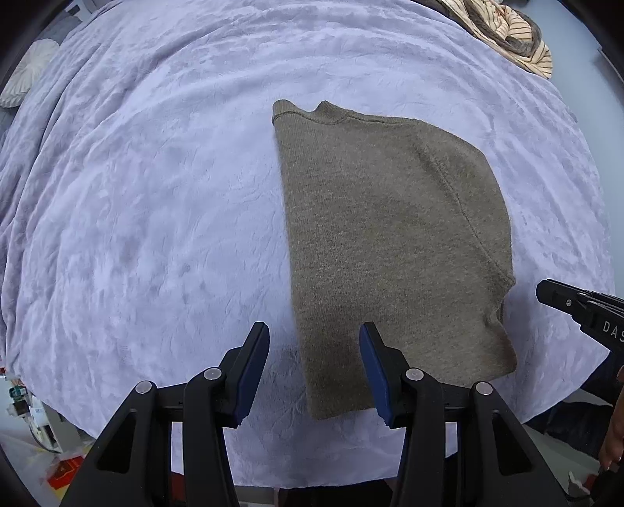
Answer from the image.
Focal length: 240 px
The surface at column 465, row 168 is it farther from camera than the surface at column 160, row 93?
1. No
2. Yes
1.
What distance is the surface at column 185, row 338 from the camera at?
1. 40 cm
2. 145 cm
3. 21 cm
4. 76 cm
3.
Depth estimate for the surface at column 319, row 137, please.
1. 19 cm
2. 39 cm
1.
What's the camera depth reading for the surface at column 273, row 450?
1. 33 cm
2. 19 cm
2.
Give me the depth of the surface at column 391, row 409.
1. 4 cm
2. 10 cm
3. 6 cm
3.
